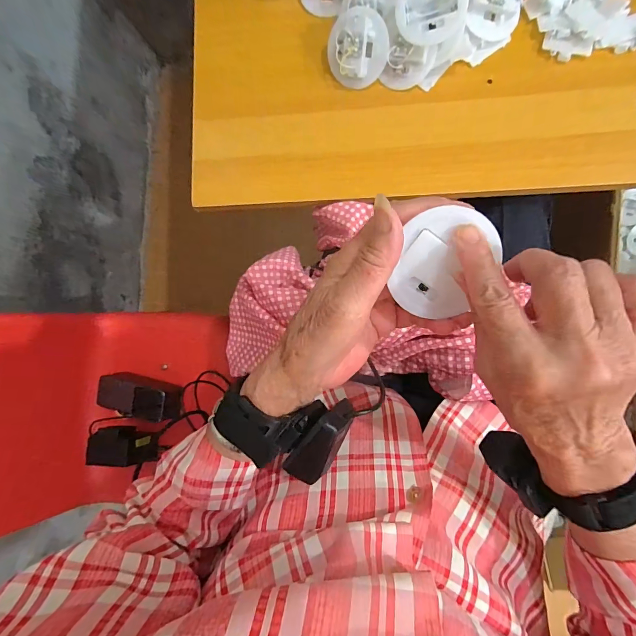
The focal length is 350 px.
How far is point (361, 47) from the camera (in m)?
0.353
